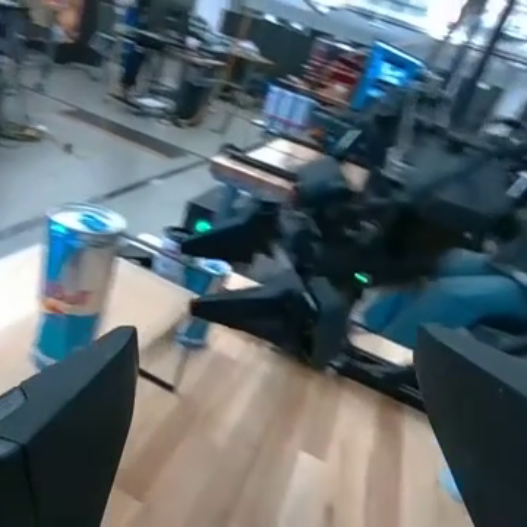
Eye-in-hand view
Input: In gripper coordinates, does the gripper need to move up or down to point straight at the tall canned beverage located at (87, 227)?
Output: Down
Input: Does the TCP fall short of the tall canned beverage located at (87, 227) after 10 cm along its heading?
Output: Yes
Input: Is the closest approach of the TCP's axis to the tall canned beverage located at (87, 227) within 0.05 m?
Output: No
